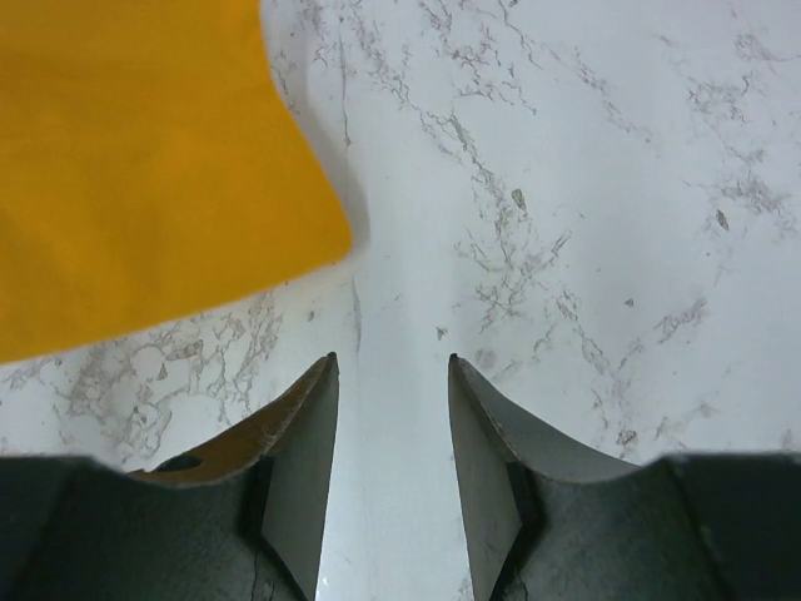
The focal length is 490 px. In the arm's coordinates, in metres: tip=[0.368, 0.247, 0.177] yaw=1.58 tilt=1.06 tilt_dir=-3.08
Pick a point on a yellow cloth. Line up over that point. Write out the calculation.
Yellow cloth: at (165, 190)
Going straight down, the gripper lands at: (417, 383)
Error right in the image ≈ -0.147 m
Error up in the image ≈ 0.114 m
Image right, in the arm's axes = (cos(yaw), sin(yaw)) = (cos(1.58), sin(1.58)) = (-0.009, 1.000)
Image up, in the arm's axes = (-sin(yaw), cos(yaw)) = (-1.000, -0.009)
Move = error right × image right + error up × image up = -0.147 × (-0.009, 1.000) + 0.114 × (-1.000, -0.009) = (-0.113, -0.148) m
Target = tip + move = (0.368, 0.247) + (-0.113, -0.148) = (0.255, 0.099) m
Length of the move = √((-0.113)² + (-0.148)²) = 0.186 m
Already lined up (within 0.02 m)? 0.186 ≥ 0.02, so no
